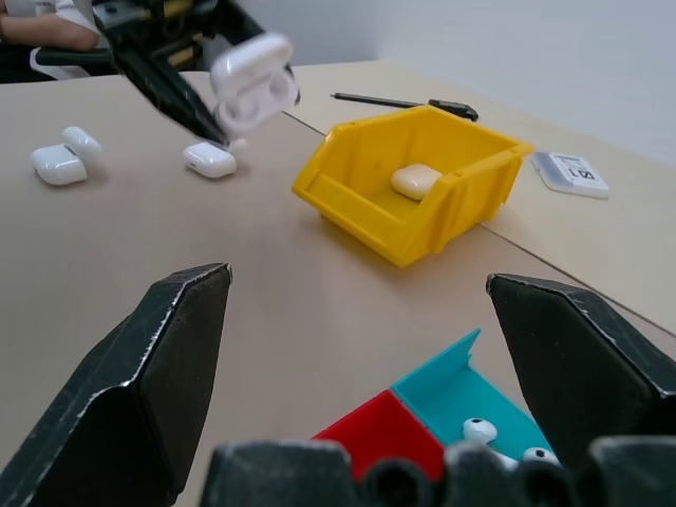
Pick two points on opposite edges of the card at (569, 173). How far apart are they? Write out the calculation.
Real size ≈ 8.0 cm
Edge pixels: (536, 168), (604, 180)
Apparent size = √((604 − 536)² + (180 − 168)²) = 69 px
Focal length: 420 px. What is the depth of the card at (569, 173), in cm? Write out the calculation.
Distance = focal length × real size / apparent size = 420 × 8.0 / 69 = 48.7 cm
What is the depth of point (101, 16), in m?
0.21
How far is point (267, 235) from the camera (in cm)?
33.8
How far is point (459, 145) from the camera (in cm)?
38.9
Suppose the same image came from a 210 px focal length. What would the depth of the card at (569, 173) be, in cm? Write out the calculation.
Distance = focal length × real size / apparent size = 210 × 8.0 / 69 = 24.3 cm
